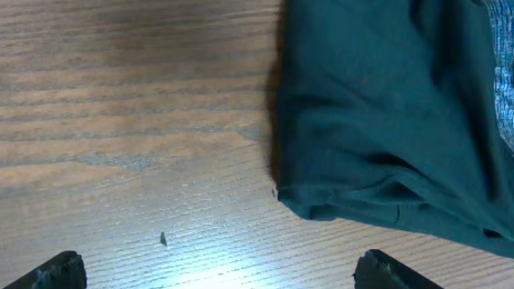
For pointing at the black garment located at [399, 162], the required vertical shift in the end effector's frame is down.
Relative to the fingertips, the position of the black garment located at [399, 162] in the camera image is higher.
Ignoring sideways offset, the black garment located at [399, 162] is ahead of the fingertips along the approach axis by 13.6 centimeters.
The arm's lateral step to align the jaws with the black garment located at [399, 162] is 11.6 centimeters right.
